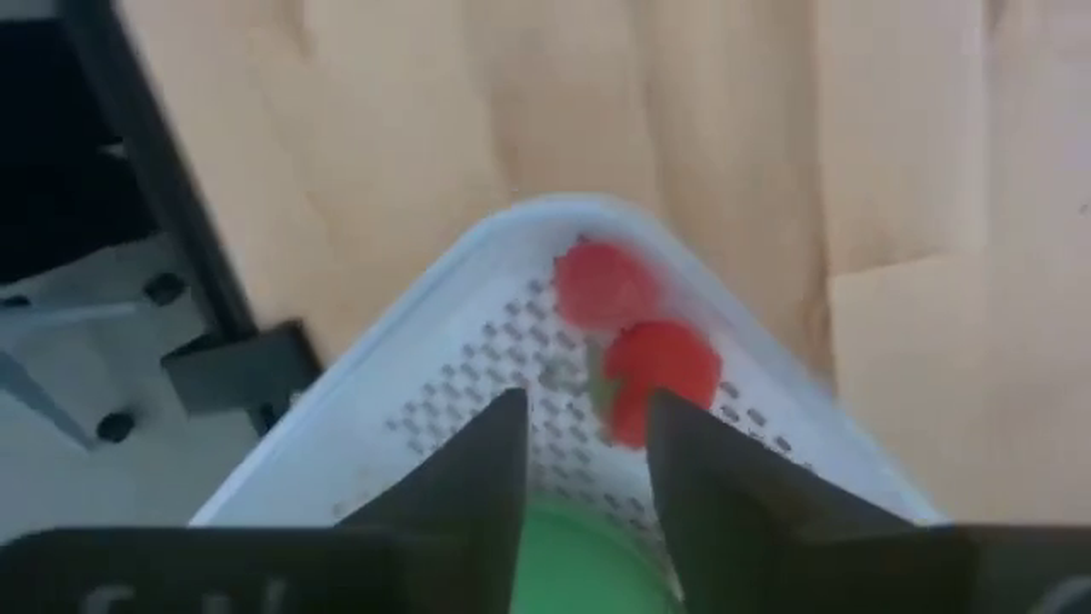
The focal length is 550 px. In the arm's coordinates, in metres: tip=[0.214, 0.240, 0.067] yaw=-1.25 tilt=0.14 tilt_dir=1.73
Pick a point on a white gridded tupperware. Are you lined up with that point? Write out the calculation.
White gridded tupperware: pixel (445, 384)
Spot straight below the gripper: (603, 302)
Offset right in the picture ≈ -0.054 m
Offset up in the picture ≈ -0.036 m
Picture right, in the arm's axes = (cos(yaw), sin(yaw)) = (cos(-1.25), sin(-1.25)) = (0.315, -0.949)
Picture up, in the arm's axes = (-sin(yaw), cos(yaw)) = (0.949, 0.315)
Move = offset right * picture right + offset up * picture up = -0.054 * (0.315, -0.949) + (-0.036) * (0.949, 0.315) = (-0.051, 0.040) m
Goal = tip + move = (0.214, 0.240) + (-0.051, 0.040) = (0.163, 0.280) m
Distance to move = sqrt((-0.051)^2 + 0.040^2) = 0.065 m
Lined up (within 0.02 m)? 0.065 >= 0.02, so no
